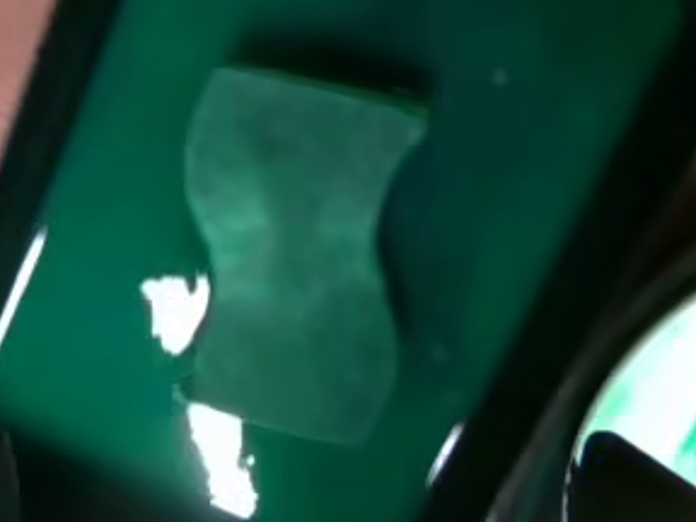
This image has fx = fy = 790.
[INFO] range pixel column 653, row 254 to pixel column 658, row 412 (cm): 5.8
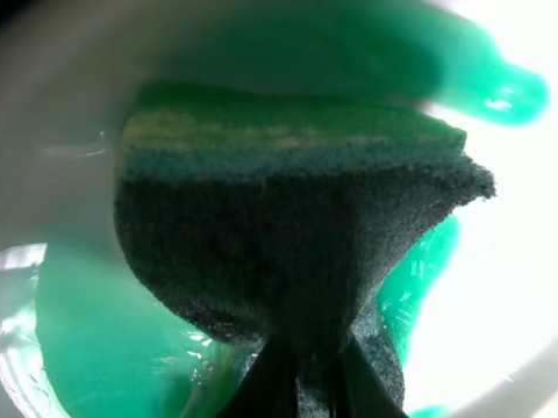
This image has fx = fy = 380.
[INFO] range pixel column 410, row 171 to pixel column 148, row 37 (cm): 5.8
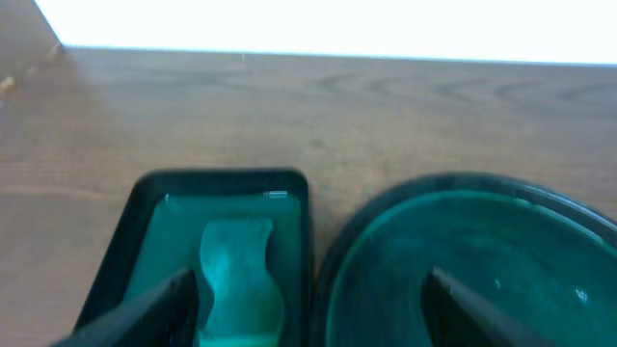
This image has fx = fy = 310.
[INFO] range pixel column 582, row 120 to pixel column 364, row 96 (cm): 32.2
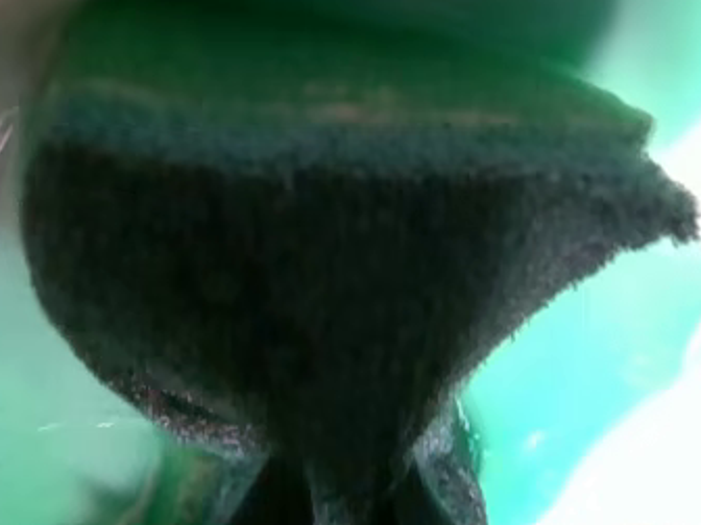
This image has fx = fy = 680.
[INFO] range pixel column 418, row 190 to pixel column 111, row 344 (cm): 4.4
